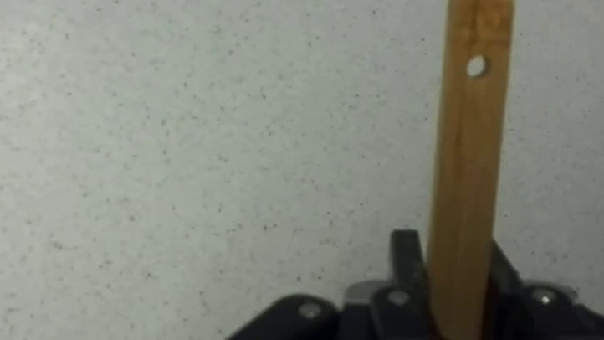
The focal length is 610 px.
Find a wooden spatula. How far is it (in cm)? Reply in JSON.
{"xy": [470, 132], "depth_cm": 13.0}
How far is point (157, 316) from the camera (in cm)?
27.1
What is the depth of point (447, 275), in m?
0.137
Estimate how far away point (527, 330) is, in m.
0.119
